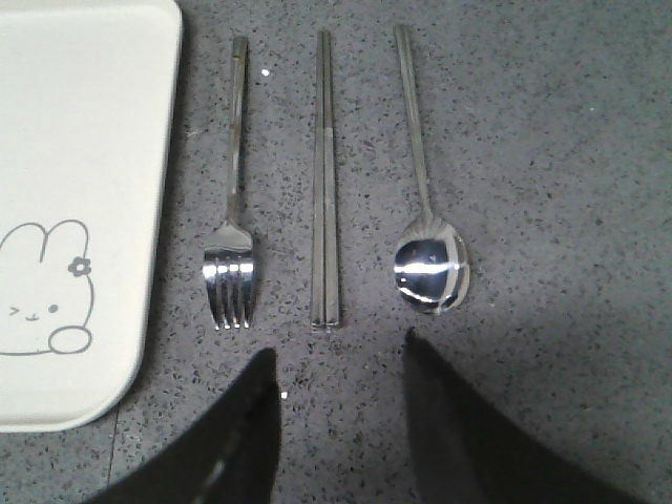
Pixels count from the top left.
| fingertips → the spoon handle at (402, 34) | 26.1 centimeters |
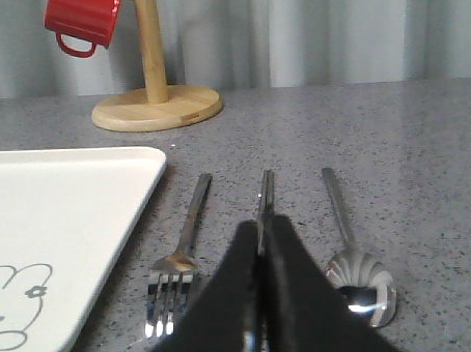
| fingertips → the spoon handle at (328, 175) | 29.9 centimeters |
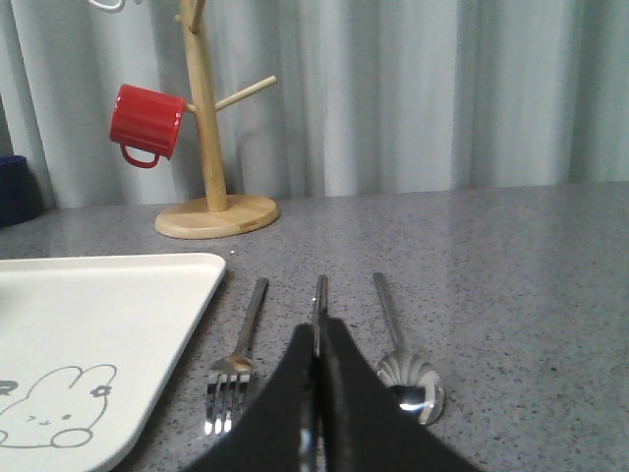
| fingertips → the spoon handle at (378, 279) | 29.9 centimeters |
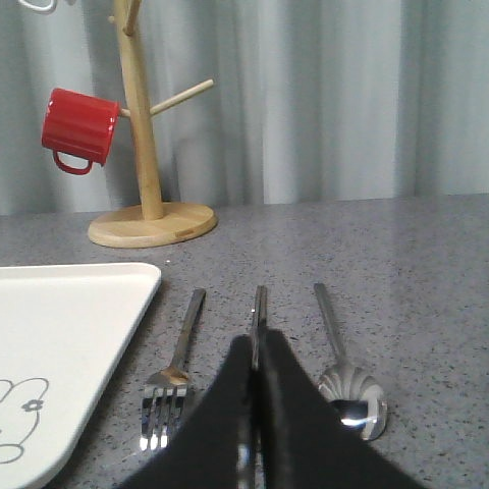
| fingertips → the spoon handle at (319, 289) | 30.1 centimeters |
